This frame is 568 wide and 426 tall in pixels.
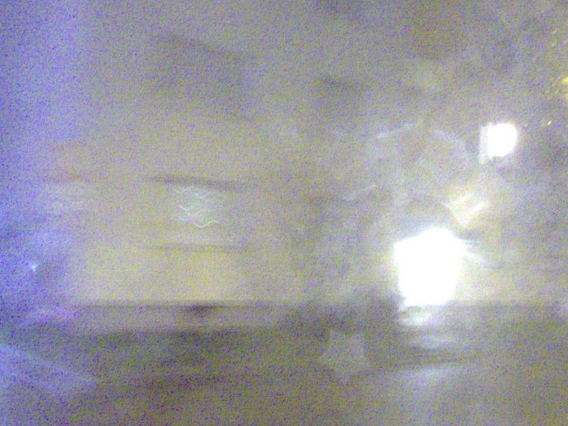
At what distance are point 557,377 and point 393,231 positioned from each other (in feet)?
25.9

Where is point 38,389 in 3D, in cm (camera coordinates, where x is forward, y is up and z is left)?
(740, -188, 272)

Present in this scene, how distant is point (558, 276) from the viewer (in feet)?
74.3

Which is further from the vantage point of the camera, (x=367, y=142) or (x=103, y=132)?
(x=367, y=142)

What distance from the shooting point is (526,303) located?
21713 millimetres

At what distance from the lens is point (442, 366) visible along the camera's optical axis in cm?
1120

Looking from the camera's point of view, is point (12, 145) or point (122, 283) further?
point (12, 145)

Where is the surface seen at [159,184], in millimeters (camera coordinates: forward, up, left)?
(14162, 559, 2557)

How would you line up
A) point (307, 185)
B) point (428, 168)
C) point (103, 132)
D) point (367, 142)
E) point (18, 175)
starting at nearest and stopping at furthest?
point (103, 132), point (307, 185), point (18, 175), point (367, 142), point (428, 168)

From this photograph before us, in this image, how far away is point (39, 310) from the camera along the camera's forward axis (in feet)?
45.3

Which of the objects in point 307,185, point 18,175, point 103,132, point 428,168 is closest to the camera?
point 103,132

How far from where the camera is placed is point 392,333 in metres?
14.2

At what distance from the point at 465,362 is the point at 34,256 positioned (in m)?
8.70

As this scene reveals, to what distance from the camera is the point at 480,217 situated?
20279mm

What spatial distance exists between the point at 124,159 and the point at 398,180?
25.3 ft

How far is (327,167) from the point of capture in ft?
54.7

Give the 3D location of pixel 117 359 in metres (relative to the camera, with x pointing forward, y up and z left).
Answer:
(9.51, -1.99, 2.35)

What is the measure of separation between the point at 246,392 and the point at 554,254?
18.3 m

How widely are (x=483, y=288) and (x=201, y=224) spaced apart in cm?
960

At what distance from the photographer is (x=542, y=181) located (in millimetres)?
22194

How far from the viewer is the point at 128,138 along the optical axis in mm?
13581

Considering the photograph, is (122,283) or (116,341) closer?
(116,341)

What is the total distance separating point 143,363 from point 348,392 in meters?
3.05
